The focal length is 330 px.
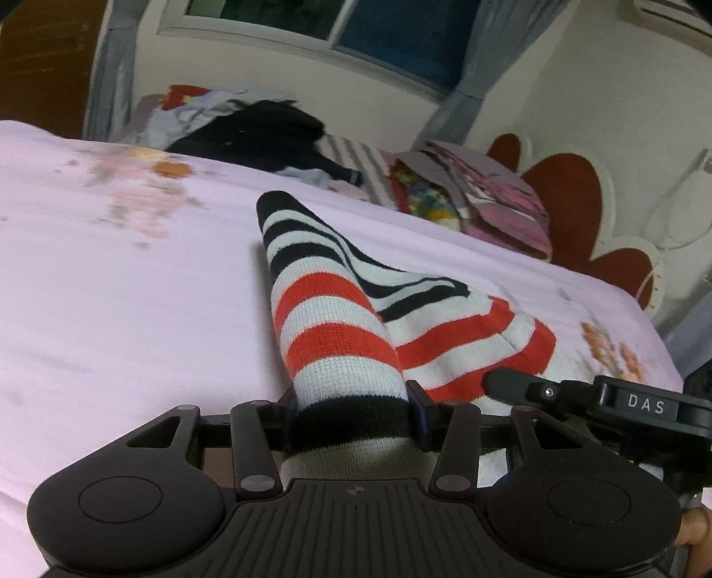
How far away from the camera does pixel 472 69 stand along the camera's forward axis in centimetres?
139.5

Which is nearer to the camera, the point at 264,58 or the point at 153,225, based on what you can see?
the point at 153,225

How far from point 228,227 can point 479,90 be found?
185.2 centimetres

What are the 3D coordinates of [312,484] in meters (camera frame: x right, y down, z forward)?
(-0.009, 0.036, 0.061)

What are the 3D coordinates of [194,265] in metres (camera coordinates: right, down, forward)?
(-0.149, -0.039, 0.282)

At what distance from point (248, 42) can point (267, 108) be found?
0.639m

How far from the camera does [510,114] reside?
1673 millimetres

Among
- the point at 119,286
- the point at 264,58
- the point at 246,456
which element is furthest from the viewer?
the point at 264,58

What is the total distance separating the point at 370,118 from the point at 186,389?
1795 mm

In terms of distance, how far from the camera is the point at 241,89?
128.4cm

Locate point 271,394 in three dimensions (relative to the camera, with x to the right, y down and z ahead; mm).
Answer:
(-62, 65, 236)

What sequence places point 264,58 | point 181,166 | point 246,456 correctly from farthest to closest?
point 264,58, point 181,166, point 246,456

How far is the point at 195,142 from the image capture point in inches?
32.48

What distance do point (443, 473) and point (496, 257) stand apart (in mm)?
573

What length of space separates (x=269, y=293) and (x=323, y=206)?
0.193 metres

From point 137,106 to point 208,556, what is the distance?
1.822 metres

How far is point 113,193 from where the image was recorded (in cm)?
28.5

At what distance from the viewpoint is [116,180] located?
29.9cm

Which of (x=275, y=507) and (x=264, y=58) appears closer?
(x=275, y=507)

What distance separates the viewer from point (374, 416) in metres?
0.121

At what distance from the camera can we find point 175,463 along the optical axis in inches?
2.43

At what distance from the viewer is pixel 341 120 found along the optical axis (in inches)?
62.35

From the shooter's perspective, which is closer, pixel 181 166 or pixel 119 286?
pixel 119 286
